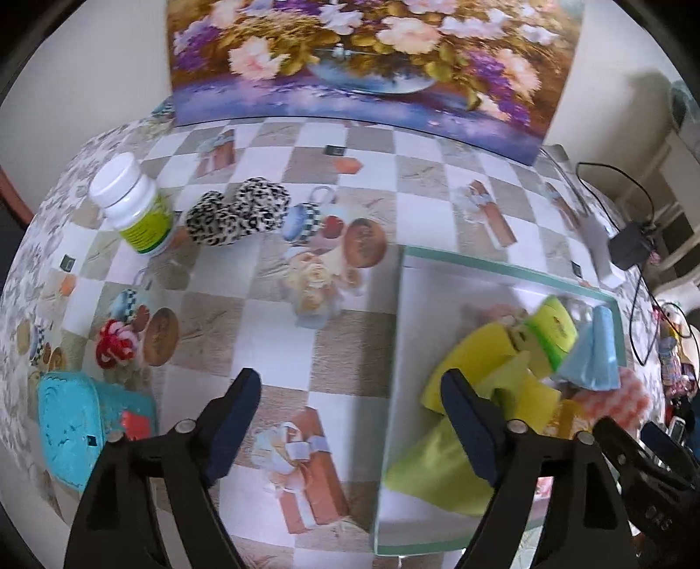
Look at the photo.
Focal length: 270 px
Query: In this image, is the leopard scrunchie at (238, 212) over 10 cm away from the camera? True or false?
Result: True.
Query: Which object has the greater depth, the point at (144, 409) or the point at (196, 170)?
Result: point at (196, 170)
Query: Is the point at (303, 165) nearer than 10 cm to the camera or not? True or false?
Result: False.
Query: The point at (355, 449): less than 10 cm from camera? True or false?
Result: False.
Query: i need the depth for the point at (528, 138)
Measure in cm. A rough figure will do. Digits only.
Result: 29
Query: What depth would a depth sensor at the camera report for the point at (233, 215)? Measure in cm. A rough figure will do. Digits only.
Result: 20
